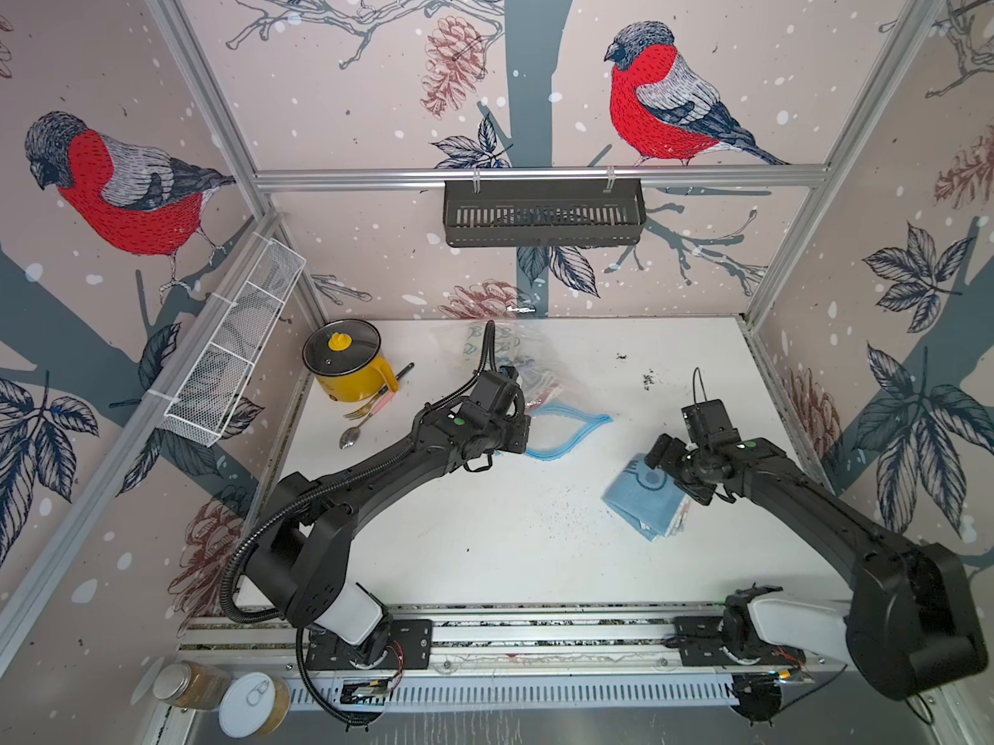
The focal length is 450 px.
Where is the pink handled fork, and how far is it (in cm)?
(355, 426), 101.7 cm
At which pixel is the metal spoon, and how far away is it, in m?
(350, 436), 1.009 m
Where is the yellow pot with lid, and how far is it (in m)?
(347, 362), 0.983 m
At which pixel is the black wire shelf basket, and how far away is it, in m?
(480, 213), 0.956 m
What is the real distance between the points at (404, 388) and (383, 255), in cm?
33.7
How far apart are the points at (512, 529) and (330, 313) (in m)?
0.787
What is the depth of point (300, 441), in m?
1.001
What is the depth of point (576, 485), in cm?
92.8
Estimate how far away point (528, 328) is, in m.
1.227
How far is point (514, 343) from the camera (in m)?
1.141
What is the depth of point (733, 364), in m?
1.146
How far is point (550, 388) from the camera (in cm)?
103.8
